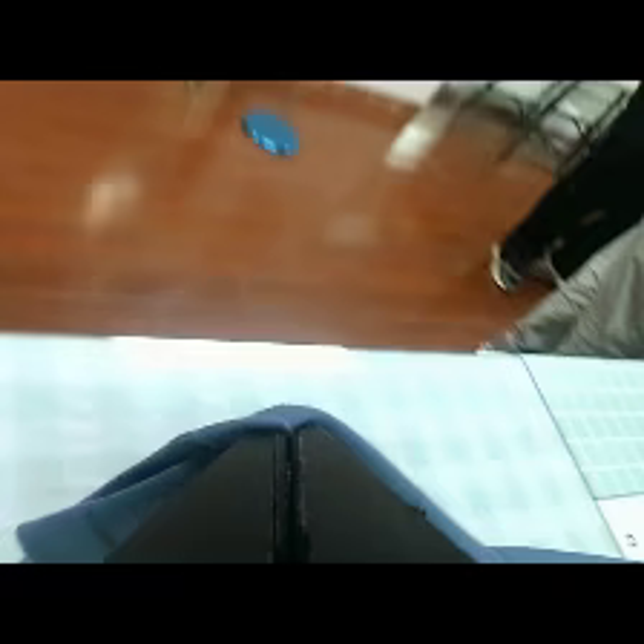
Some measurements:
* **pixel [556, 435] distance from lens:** 1037 mm
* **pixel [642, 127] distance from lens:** 2288 mm
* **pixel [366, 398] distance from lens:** 894 mm
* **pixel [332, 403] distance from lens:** 859 mm
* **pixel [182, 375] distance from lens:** 769 mm
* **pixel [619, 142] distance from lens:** 2355 mm
